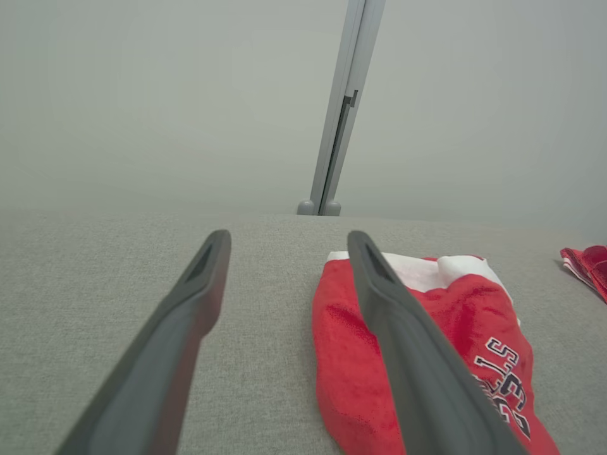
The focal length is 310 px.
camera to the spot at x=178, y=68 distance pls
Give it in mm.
549 mm
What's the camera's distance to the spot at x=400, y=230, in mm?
452 mm
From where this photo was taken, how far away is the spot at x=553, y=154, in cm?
79.8 cm
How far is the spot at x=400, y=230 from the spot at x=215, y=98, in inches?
16.7 in
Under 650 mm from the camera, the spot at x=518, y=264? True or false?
true
